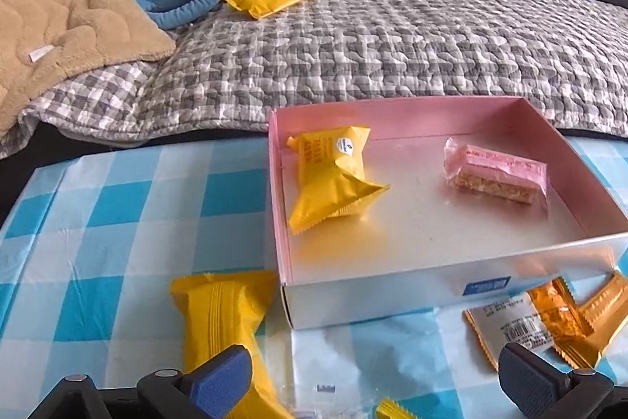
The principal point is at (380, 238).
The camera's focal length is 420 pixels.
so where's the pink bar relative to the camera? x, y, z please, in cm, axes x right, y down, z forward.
(9.6, -6.2, 32.3)
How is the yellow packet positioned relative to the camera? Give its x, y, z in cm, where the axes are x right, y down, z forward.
(-3.2, -4.9, 28.6)
